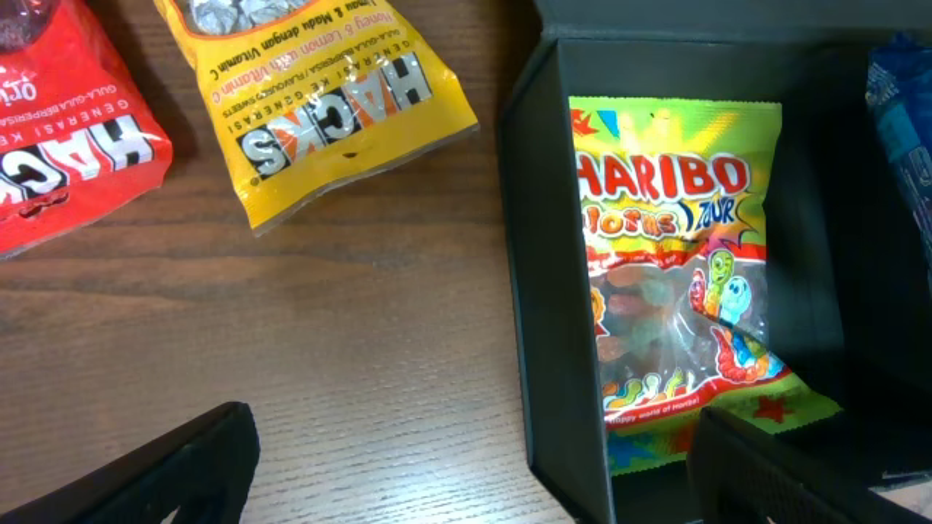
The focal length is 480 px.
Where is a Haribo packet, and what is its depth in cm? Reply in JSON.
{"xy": [674, 155], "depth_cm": 23.9}
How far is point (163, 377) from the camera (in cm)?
20.9
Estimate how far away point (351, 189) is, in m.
0.232
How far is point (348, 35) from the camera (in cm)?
20.5
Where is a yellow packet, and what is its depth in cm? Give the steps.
Location: (335, 96)
Edge pixels: (210, 116), (413, 28)
Apparent span = √((413 - 210)² + (116 - 28)²) = 221 px
Actual span ≈ 9.8 cm
Distance from the camera = focal length × actual span / apparent span = 480 × 9.8 / 221 = 21.3 cm
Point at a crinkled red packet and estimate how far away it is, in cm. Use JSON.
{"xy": [85, 146], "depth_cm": 18.6}
